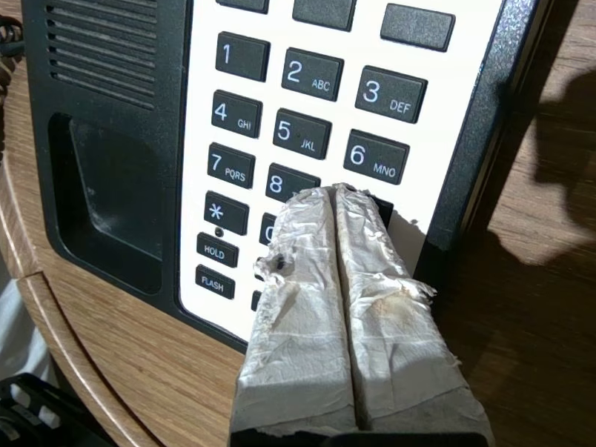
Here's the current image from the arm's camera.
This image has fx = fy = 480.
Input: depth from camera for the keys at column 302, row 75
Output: 12cm
